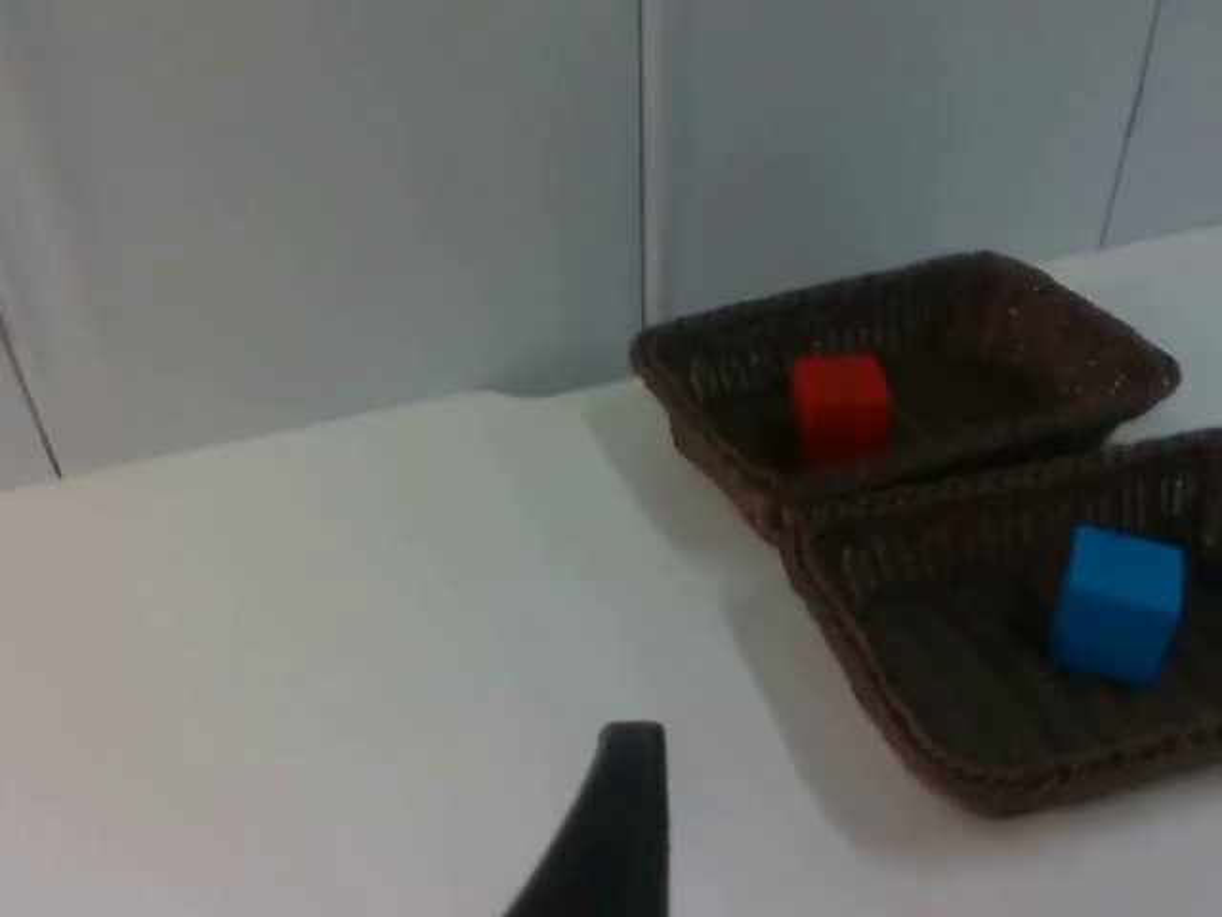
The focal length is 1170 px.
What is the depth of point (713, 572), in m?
0.660
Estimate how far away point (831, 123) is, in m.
0.796
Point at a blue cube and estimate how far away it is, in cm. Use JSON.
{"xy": [1119, 604], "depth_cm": 54.3}
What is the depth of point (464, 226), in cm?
74.5
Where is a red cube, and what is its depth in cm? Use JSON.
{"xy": [841, 405], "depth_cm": 66.9}
